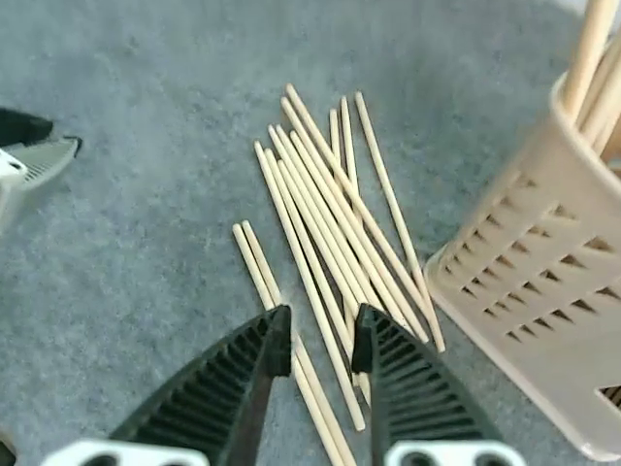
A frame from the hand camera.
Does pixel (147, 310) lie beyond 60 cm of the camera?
no
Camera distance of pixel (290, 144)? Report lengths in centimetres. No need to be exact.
30 cm
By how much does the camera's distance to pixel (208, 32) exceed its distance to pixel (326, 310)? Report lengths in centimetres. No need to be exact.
9 cm
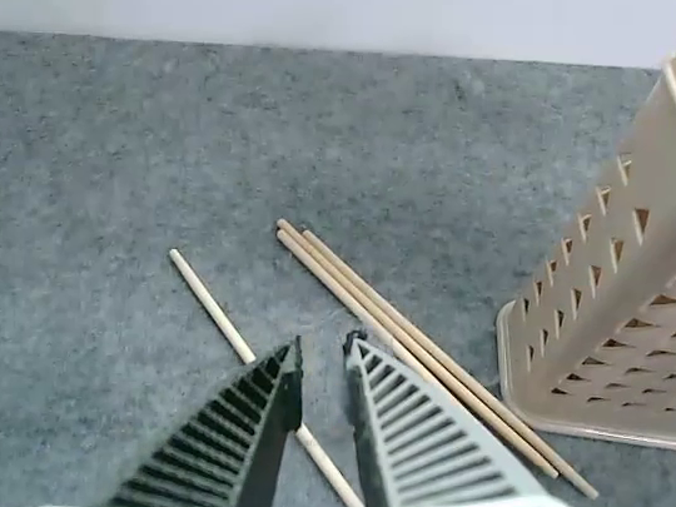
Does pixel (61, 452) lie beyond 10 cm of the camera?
yes
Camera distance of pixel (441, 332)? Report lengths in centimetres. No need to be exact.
30 cm
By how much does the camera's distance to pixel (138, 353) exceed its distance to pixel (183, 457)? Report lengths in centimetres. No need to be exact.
19 cm
